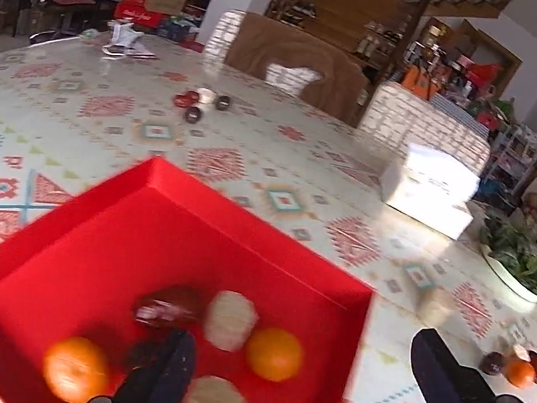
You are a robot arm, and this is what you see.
Suppose a cable pulls the dark round fruit at (493, 362) and the orange at (272, 349) toward the lens at the same speed. Does the dark round fruit at (493, 362) arrive first?
no
If a cord tied at the lens exactly reached the orange at (272, 349), would it be too short for the dark round fruit at (493, 362)?
yes
Pushed sideways the long way to the frame's border, which border does the red tray at (149, 229) hit, right or left?
right
With 12 o'clock as straight ahead, which is closer to the direction of the dark round fruit at (493, 362) for a viewer in front of the camera looking back at it: 3 o'clock or 9 o'clock?
9 o'clock
